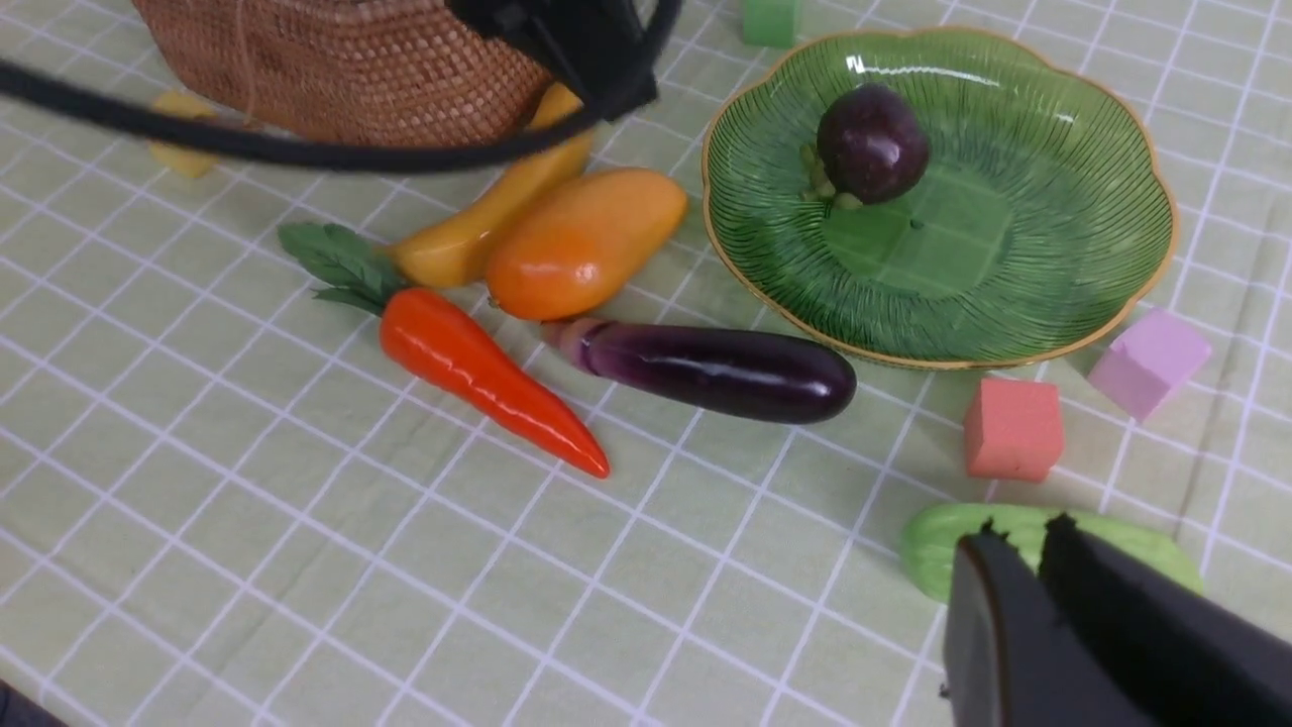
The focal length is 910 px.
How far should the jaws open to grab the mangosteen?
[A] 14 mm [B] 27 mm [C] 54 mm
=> C
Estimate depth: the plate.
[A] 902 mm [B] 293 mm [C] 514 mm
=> C
